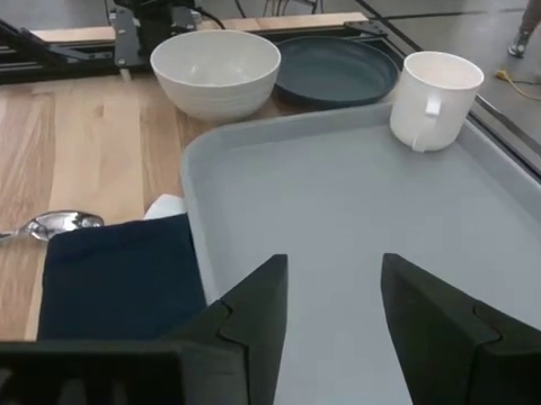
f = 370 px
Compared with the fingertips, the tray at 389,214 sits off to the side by 79 millimetres to the right.
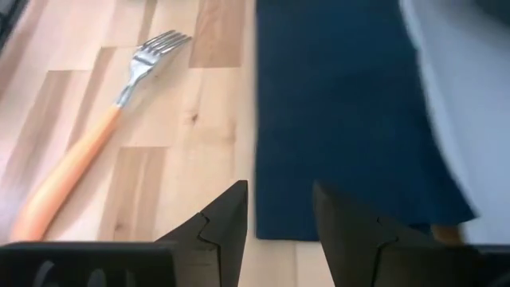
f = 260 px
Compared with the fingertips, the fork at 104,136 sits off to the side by 126 millimetres to the left.
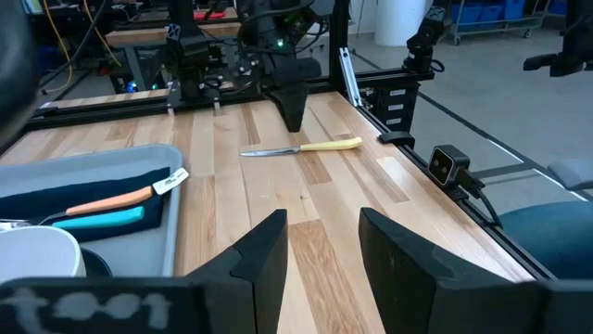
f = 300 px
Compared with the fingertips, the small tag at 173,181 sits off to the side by 190 millimetres to the left.
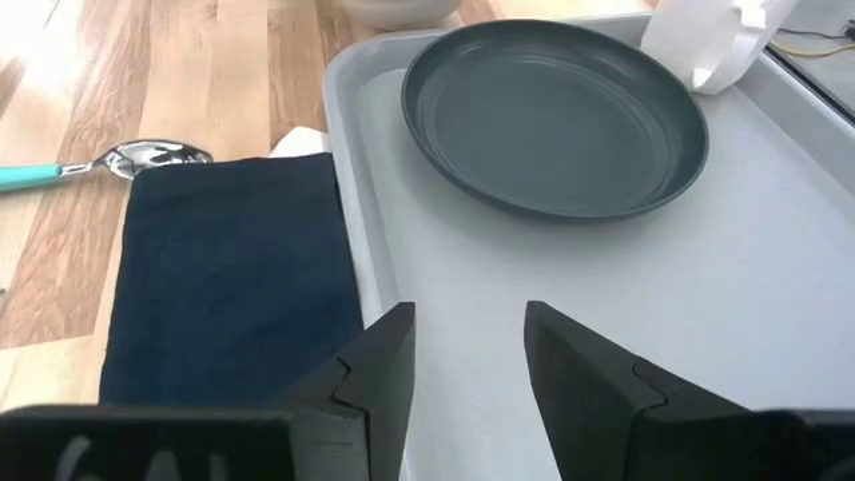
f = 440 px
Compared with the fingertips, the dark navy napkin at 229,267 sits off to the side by 115 millimetres to the left.
